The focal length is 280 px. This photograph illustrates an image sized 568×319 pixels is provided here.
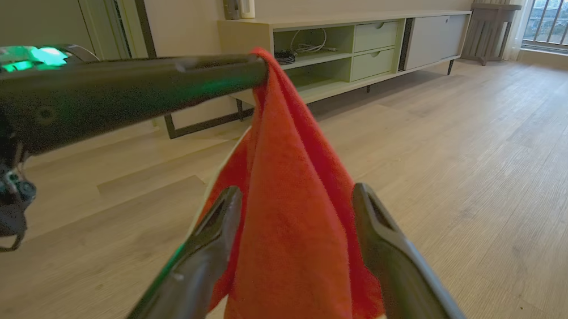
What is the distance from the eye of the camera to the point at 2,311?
0.67m

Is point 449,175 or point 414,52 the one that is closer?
point 449,175

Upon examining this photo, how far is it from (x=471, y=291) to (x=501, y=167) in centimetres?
70.7

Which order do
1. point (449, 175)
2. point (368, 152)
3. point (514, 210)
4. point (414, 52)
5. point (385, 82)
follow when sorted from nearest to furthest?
point (514, 210) → point (449, 175) → point (368, 152) → point (414, 52) → point (385, 82)

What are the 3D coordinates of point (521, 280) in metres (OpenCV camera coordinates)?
(0.588, 0.301, 0.672)

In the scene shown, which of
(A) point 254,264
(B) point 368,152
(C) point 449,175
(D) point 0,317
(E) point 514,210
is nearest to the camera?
(A) point 254,264

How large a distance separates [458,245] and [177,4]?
1420 millimetres

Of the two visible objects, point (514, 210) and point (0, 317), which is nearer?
point (0, 317)

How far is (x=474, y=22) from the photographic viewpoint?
2870mm

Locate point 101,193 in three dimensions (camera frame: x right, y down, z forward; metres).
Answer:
(-0.671, 0.124, 1.055)

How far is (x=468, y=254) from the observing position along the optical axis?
0.75 m

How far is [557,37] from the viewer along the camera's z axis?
279.5cm

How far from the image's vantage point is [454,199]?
3.102 feet

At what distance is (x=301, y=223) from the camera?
0.12m

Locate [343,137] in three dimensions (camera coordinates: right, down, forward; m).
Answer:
(0.298, -0.109, 1.382)

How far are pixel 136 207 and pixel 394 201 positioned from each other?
0.88 m

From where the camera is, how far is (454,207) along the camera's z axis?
914 mm

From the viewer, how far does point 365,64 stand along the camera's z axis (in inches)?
62.63

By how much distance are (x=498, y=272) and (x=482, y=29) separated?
3.16 m

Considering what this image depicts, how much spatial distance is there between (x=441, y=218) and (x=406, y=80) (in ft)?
5.70

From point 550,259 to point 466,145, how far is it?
0.68 metres

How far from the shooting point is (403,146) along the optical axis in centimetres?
128.5

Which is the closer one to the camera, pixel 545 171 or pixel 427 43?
pixel 545 171
